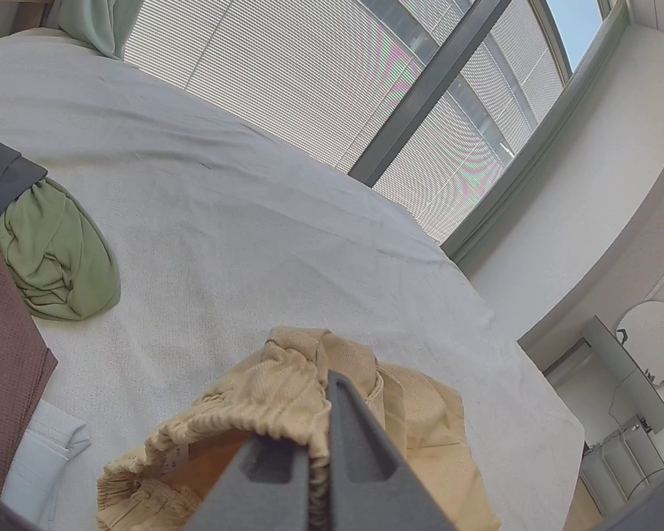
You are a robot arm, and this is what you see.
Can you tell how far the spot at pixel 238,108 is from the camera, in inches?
about 41.3 inches
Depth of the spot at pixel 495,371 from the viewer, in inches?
about 24.8 inches
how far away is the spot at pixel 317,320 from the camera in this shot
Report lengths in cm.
about 38.2 centimeters
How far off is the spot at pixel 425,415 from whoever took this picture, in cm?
about 29.2 centimeters
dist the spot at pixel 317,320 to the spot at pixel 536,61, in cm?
about 219.0 centimeters
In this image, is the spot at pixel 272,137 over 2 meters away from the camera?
no
